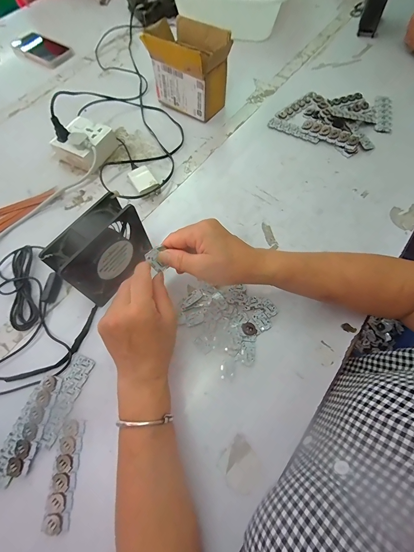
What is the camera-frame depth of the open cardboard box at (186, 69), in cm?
53.6
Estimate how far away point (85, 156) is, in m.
0.495
